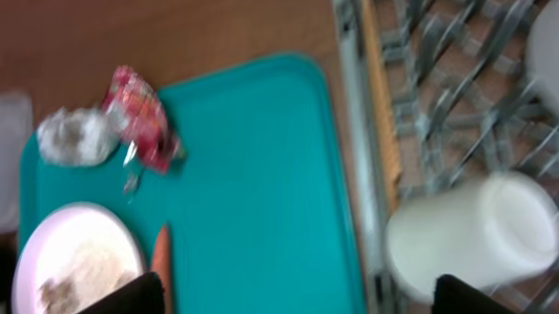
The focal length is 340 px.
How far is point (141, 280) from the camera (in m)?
0.09
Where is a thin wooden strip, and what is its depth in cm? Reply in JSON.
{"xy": [390, 157], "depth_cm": 29.4}
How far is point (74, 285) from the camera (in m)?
0.39
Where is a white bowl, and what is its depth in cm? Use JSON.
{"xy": [80, 223], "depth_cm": 40.0}
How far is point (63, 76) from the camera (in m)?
0.46
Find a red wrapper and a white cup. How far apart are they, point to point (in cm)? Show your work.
Red wrapper: pixel (133, 109), depth: about 38.0 cm
White cup: pixel (479, 232), depth: about 18.4 cm
Difference across the image: about 29.9 cm
Depth difference = 38.0 - 18.4 = 19.6 cm
Distance = sqrt(difference across the image^2 + depth difference^2) = sqrt(29.9^2 + 19.6^2) = 35.8 cm
